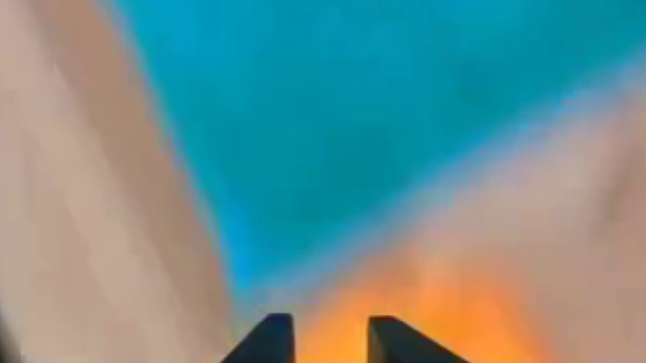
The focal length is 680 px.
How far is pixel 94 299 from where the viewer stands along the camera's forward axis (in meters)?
0.193

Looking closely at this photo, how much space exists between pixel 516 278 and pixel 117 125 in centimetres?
11.4

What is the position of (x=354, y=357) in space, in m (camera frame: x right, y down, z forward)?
(0.007, 0.041, 0.156)

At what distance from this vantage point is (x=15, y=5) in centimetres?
20.7

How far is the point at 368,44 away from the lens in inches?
6.12

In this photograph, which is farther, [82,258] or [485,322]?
[82,258]

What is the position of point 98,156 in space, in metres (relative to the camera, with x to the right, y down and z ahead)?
(-0.065, -0.007, 0.192)

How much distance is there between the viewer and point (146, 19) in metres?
0.183

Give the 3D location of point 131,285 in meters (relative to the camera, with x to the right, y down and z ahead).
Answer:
(-0.054, 0.029, 0.187)

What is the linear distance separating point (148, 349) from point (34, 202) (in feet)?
0.199

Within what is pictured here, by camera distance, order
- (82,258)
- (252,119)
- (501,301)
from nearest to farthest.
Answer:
(501,301) → (252,119) → (82,258)

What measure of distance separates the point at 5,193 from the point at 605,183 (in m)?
0.173

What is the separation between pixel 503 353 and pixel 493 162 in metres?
0.040

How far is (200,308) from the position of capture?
0.176 metres

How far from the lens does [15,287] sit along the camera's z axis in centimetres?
20.8

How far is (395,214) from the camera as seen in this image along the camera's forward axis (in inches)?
6.00

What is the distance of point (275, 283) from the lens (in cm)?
16.6

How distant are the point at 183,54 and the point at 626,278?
11.7cm

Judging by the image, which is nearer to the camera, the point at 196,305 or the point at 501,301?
the point at 501,301

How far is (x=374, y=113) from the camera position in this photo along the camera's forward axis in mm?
155

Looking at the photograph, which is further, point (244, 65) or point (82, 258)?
point (82, 258)

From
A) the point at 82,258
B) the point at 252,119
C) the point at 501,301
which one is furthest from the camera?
the point at 82,258
